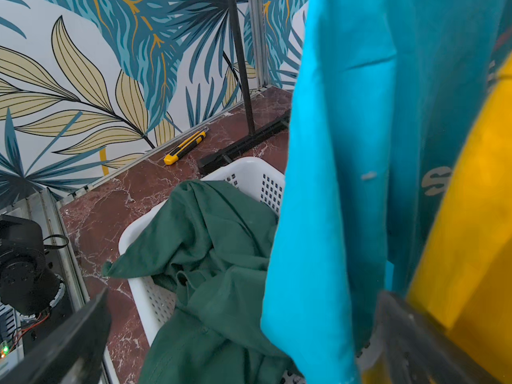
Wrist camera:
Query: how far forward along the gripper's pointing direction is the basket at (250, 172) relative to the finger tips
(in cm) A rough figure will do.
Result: 37
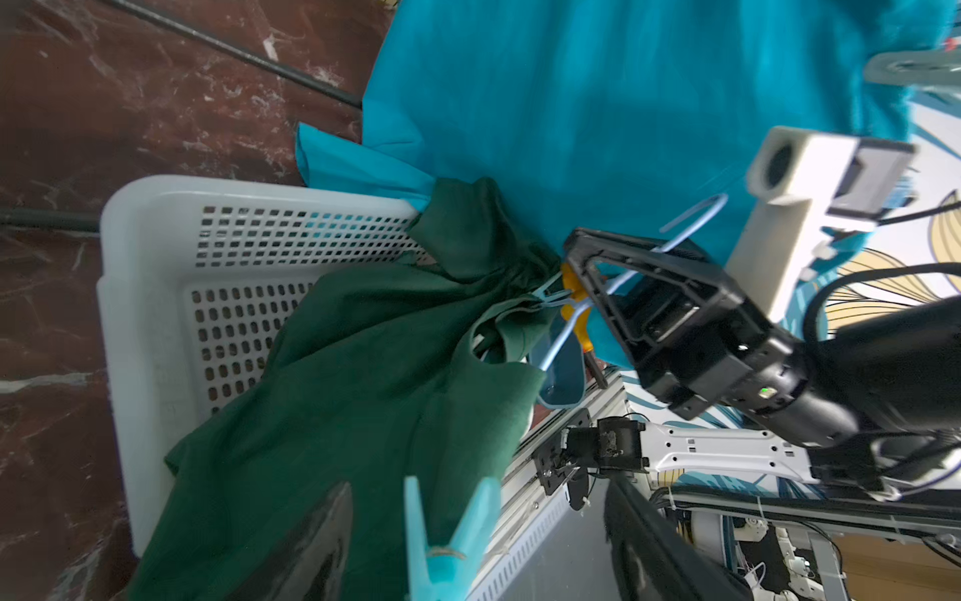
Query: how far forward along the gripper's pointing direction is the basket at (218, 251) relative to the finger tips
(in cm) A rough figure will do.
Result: 21
